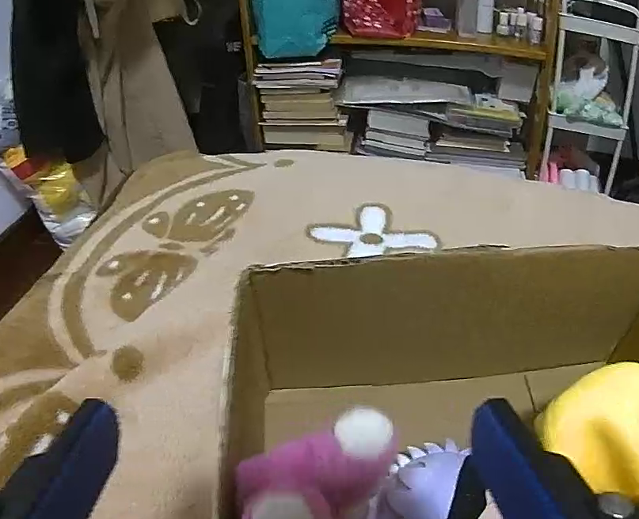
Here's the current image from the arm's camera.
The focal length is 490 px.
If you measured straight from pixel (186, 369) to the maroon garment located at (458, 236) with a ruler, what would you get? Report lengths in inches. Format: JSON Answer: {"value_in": null}
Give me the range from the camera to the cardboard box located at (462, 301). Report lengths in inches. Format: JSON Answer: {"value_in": 9.7}
